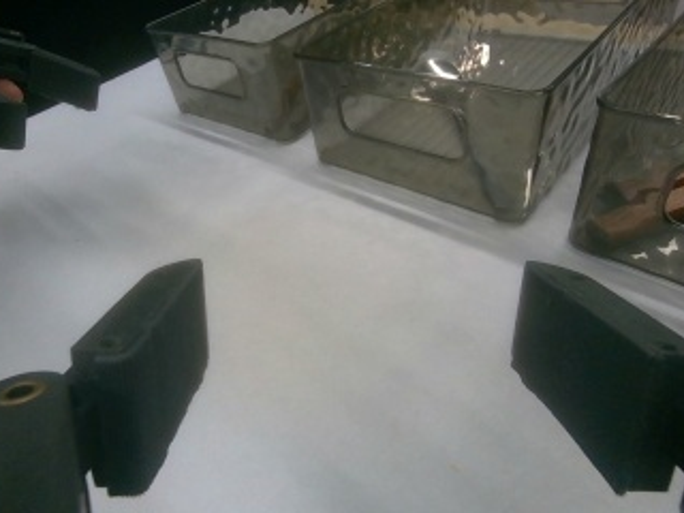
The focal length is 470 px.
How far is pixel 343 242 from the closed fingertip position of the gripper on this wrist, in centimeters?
15.6

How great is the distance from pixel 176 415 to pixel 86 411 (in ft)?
0.063

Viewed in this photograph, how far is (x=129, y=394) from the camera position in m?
0.063

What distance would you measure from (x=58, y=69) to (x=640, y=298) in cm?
33.3

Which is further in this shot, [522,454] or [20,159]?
[20,159]

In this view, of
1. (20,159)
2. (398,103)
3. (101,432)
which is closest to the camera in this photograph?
(101,432)

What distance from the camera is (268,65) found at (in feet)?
1.028

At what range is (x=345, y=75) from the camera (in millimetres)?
263

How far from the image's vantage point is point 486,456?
17.3cm

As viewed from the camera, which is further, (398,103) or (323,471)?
(398,103)

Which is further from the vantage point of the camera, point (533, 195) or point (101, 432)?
point (533, 195)

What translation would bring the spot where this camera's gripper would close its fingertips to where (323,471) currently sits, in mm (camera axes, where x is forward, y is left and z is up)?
(64, 10, -73)

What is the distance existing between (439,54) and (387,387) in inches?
12.76

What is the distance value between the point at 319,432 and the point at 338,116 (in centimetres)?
18.7

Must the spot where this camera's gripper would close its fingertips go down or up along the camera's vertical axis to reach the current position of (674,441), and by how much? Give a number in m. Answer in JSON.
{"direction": "down", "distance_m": 0.018}

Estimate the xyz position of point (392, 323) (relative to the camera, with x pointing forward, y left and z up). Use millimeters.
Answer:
(222, -24, -32)

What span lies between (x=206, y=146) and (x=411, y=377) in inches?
10.40

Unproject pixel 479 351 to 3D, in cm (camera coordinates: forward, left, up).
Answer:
(20.5, -6.0, -4.2)

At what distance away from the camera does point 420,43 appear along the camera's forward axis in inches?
15.27

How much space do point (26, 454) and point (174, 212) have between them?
0.917ft

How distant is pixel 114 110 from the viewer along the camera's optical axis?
451 mm

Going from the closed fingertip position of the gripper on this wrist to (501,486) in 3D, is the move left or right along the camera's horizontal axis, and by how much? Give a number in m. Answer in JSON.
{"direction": "right", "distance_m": 0.053}

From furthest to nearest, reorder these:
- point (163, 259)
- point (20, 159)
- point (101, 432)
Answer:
point (20, 159) → point (163, 259) → point (101, 432)

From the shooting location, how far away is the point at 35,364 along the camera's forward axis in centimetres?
23.1

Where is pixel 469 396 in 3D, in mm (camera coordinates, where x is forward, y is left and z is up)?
(191, -51, -57)

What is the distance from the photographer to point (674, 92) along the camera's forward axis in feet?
0.933

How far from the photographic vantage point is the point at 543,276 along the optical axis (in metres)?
0.089
